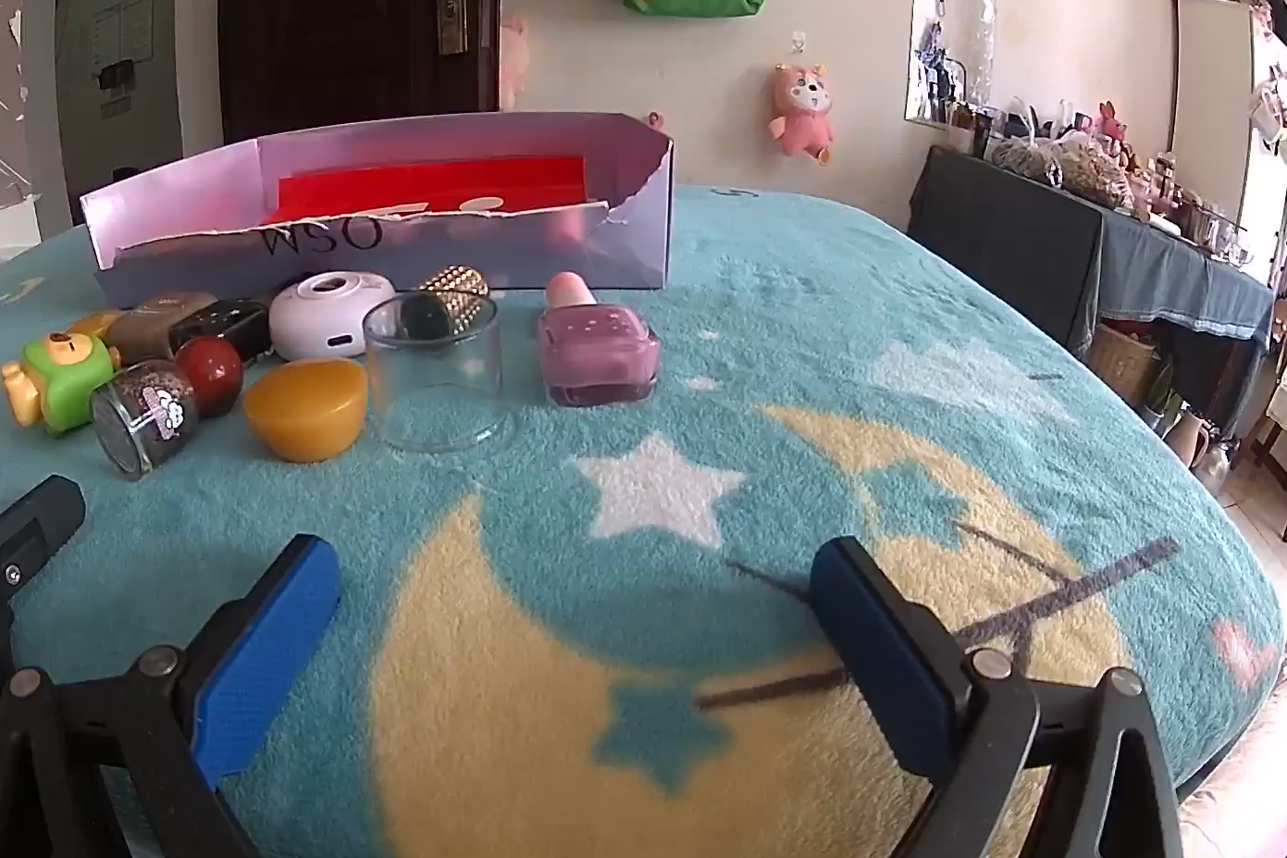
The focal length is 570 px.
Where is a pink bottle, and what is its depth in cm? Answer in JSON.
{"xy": [598, 355], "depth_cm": 16.5}
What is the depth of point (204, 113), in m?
1.204
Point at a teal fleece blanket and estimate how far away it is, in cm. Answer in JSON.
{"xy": [898, 332], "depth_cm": 21.9}
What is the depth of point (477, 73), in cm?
92.9
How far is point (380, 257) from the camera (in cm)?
23.2
